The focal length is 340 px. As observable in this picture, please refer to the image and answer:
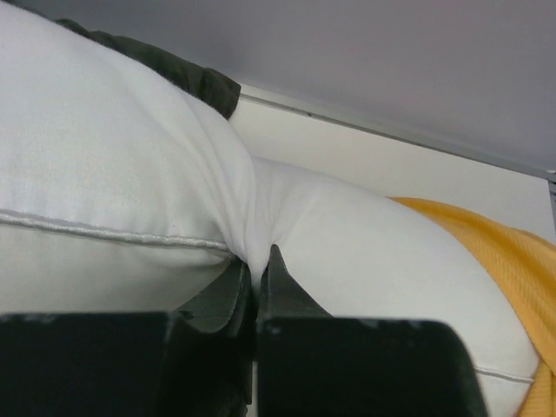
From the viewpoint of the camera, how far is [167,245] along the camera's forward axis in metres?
0.14

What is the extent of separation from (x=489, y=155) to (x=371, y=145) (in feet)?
0.98

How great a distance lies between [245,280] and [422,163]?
673 mm

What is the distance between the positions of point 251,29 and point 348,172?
0.960ft

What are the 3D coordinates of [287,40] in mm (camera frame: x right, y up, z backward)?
(18, 263, -519)

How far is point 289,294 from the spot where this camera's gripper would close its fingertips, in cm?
6.1

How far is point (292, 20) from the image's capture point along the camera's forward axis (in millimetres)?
483

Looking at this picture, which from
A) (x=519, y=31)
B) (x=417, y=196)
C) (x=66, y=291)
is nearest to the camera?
(x=66, y=291)

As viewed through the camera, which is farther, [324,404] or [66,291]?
[66,291]

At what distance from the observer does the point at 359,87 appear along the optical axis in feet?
1.98

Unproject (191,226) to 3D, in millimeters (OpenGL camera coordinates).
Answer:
(-36, -6, -146)

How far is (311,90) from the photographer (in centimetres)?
62.7

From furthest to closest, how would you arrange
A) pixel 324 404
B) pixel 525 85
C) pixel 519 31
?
pixel 525 85, pixel 519 31, pixel 324 404

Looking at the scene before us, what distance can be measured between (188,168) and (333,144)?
525 millimetres

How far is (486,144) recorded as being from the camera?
0.73m

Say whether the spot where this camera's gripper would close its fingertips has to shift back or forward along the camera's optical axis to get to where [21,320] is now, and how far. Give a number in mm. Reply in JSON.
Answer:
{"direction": "back", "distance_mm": 115}

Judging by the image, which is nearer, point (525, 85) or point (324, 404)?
point (324, 404)

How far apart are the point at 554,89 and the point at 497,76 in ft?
0.34

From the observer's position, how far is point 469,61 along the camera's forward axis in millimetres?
516

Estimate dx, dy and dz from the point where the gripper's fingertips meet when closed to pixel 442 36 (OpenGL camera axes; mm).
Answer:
(241, 266, -330)

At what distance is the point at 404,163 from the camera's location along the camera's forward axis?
0.68 metres

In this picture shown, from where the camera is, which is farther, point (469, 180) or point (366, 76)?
point (469, 180)

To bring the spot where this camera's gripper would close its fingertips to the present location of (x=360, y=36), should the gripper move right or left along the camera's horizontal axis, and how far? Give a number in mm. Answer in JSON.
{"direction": "right", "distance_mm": 128}

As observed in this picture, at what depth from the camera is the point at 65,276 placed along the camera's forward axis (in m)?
0.14

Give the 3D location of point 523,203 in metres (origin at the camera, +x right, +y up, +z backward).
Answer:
(0.541, 0.019, -0.739)

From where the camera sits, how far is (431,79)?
1.848ft

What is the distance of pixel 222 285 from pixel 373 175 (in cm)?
59.4
